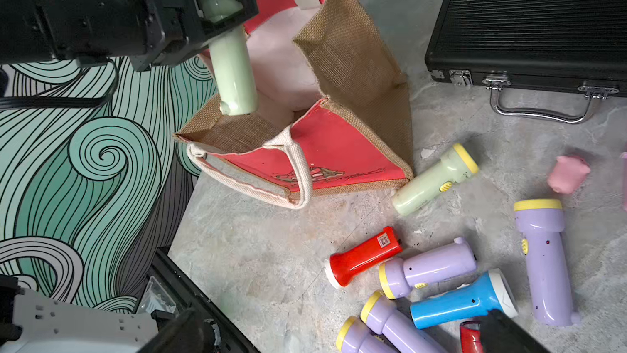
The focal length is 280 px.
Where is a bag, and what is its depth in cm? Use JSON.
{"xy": [334, 107], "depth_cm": 26.3}
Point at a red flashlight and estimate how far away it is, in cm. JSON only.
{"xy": [370, 253], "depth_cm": 41.7}
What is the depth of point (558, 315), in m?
0.292
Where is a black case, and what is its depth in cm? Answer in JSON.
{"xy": [578, 3], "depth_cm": 32.9}
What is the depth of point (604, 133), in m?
0.331
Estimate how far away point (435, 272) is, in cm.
36.4
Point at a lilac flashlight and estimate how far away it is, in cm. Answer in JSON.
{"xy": [539, 213], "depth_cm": 31.1}
